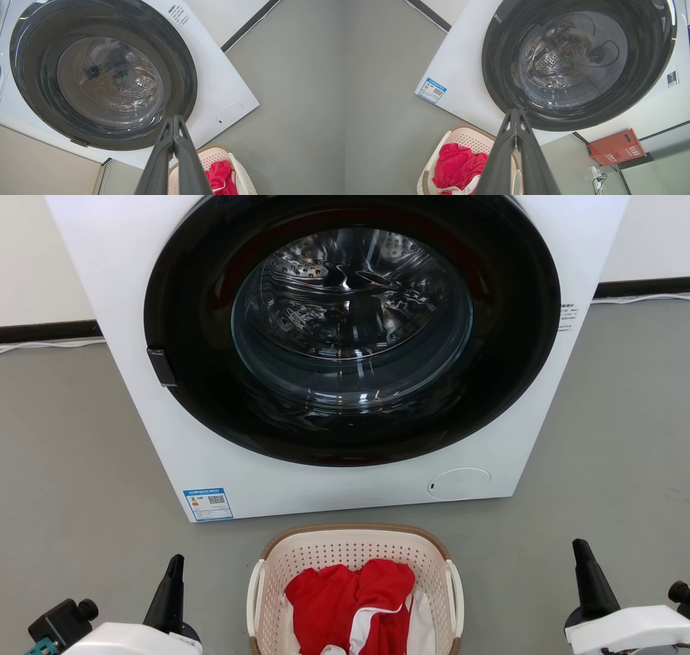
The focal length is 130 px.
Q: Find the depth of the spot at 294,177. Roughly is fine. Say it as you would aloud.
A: three hundred nineteen millimetres
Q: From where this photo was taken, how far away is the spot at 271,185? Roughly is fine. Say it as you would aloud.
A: three hundred fifty-one millimetres
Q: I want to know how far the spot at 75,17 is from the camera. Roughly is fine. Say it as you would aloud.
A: two hundred fifty-four millimetres
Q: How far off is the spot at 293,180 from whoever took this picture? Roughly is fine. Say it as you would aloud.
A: three hundred nineteen millimetres
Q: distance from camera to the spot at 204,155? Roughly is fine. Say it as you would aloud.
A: four hundred thirty-two millimetres
